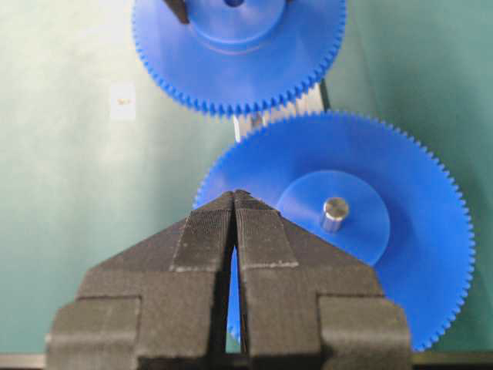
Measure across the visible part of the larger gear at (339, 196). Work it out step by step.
Actual size ≈ 14.5 cm
Edges: (245, 136), (470, 279)
Apparent size = √((470 − 245)² + (279 − 136)²) = 267 px
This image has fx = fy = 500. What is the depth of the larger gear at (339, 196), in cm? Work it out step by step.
Depth = focal length × actual size ÷ apparent size = 500 × 14.5 ÷ 267 = 27.2 cm
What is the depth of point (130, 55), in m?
0.40
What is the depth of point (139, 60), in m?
0.39
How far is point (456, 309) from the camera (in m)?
0.25
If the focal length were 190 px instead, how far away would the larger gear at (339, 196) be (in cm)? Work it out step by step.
Depth = focal length × actual size ÷ apparent size = 190 × 14.5 ÷ 267 = 10.3 cm
